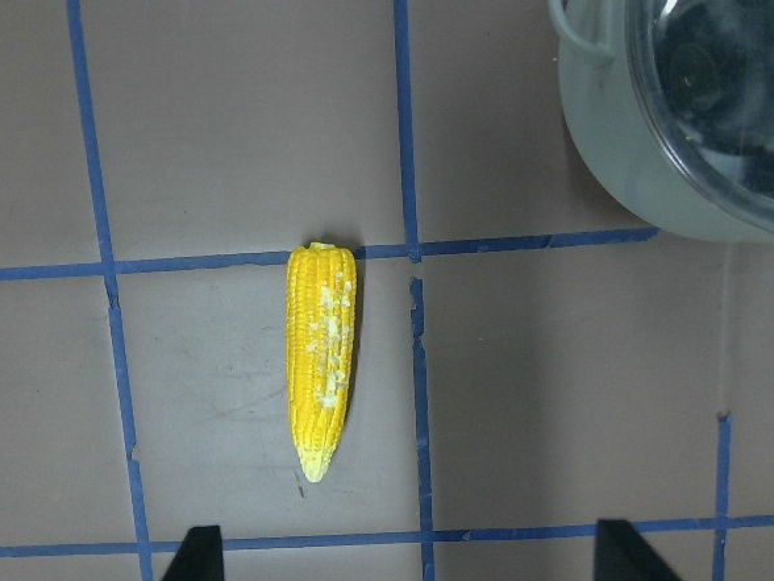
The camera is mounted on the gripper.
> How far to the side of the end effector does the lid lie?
21.4 centimetres to the right
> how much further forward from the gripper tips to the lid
25.8 centimetres
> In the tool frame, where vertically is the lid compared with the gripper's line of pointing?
20.5 centimetres up
